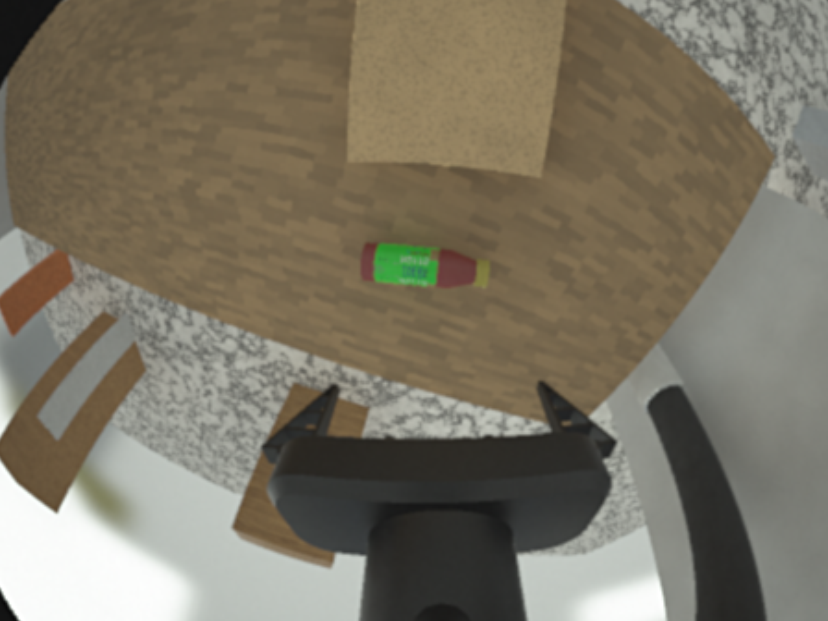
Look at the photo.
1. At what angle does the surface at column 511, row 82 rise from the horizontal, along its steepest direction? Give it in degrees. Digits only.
0
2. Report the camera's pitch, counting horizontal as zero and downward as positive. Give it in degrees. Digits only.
56
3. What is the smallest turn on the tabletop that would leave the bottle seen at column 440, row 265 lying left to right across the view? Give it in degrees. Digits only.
3
